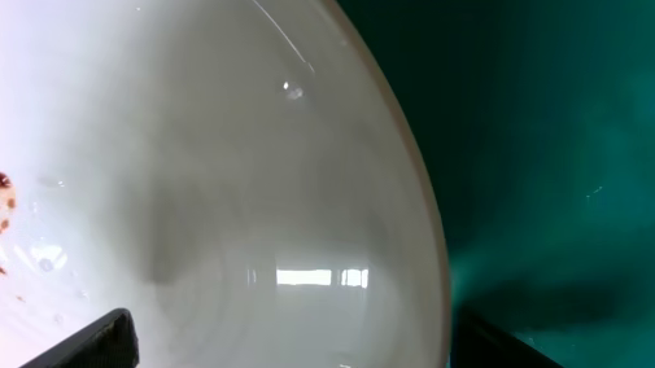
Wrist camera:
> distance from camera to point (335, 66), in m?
0.080 meters
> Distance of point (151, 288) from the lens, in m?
0.109 meters
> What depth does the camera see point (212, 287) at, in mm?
104 millimeters
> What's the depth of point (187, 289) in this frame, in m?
0.106 meters
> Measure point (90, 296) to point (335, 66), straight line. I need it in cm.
9.6 centimeters
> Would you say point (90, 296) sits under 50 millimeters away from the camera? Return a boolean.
false
